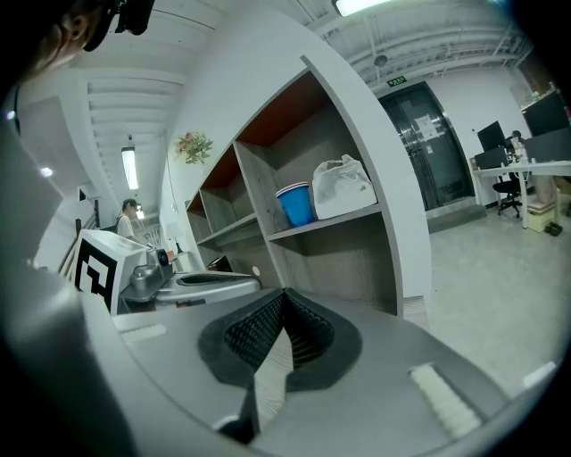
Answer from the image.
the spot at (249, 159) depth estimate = 34.2 cm
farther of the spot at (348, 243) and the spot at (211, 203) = The spot at (211, 203)
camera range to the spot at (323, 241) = 38.6 cm
